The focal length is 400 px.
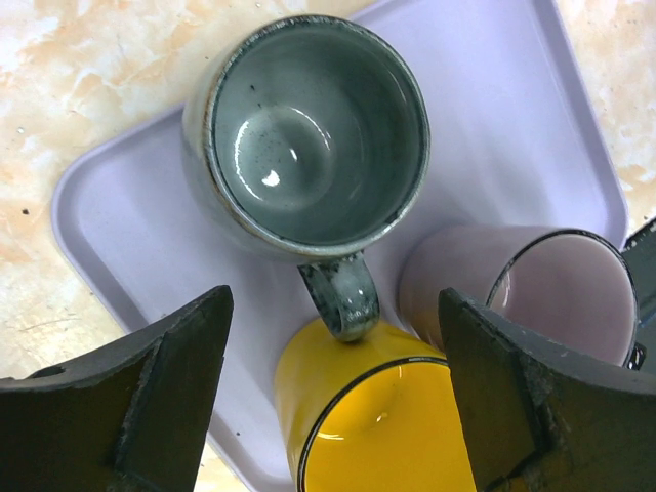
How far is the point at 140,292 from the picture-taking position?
0.201m

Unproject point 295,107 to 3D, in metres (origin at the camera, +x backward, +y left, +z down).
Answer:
(-0.198, 0.019, -0.069)

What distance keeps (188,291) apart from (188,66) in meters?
0.114

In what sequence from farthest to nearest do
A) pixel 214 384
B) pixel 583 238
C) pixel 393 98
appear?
pixel 583 238 → pixel 393 98 → pixel 214 384

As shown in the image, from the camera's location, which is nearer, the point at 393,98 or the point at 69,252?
the point at 393,98

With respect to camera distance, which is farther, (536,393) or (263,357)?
(263,357)

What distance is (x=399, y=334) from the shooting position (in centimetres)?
18.3

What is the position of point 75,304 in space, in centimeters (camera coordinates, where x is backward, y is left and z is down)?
(-19.5, 12.7, 2.9)

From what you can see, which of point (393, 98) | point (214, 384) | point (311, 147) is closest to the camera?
point (214, 384)

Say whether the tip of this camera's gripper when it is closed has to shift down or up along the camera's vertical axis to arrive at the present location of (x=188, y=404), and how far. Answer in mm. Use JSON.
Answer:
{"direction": "down", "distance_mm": 23}

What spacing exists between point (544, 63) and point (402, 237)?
14.9cm

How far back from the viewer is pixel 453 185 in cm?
24.8

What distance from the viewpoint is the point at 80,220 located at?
0.189m

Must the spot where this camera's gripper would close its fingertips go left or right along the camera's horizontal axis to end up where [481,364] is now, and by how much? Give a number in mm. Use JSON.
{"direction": "right", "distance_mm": 38}

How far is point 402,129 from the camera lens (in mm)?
155

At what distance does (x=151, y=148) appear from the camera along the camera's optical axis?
0.195 m

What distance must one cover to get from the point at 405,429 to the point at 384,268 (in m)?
0.091

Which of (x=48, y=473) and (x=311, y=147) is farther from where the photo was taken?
(x=311, y=147)

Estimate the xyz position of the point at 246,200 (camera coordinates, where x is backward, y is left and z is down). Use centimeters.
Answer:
(-20.0, 4.3, -2.3)

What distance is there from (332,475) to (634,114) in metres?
0.317

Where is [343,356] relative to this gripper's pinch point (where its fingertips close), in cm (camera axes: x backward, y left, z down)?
(-1.8, -0.4, 2.7)

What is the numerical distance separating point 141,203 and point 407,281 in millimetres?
148

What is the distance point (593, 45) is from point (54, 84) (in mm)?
326

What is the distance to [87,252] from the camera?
191mm

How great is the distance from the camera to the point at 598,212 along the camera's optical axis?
0.284 m

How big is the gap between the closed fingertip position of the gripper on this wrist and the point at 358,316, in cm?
1.2

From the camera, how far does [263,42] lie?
0.416 feet
